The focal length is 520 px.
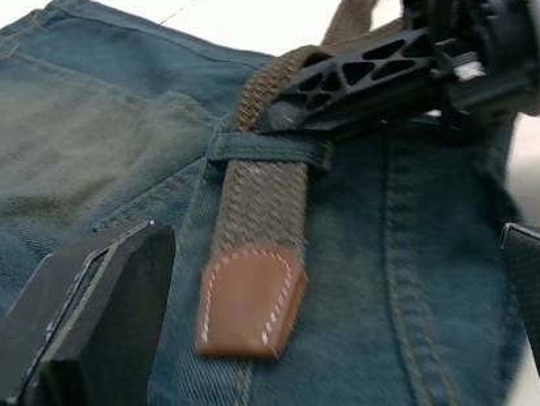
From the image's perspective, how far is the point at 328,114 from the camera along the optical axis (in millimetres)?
215

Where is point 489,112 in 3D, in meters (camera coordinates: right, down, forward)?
(0.084, -0.035, 0.193)

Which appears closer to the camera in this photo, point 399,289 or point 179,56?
point 399,289

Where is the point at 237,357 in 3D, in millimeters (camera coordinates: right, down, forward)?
(-10, 47, 159)

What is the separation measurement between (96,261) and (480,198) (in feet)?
0.561

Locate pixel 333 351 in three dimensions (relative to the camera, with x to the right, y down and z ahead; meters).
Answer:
(0.019, 0.046, 0.158)

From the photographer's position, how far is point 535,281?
0.087 m

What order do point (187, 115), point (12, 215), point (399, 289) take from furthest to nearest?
point (187, 115) → point (12, 215) → point (399, 289)

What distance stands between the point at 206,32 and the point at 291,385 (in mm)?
294

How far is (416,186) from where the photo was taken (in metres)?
0.211

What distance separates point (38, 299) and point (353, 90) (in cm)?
16.2

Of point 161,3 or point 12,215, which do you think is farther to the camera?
point 161,3

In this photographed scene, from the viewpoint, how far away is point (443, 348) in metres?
0.158

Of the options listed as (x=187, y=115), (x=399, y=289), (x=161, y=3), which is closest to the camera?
(x=399, y=289)

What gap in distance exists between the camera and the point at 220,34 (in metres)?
0.375

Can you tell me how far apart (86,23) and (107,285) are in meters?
0.364

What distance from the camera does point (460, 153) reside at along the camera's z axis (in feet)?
0.717

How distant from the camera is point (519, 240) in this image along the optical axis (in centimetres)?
9.4

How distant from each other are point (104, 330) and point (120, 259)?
0.040ft

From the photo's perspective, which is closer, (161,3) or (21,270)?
(21,270)

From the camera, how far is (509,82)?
182 mm

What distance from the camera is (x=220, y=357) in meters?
0.159

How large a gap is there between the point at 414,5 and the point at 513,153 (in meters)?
0.098
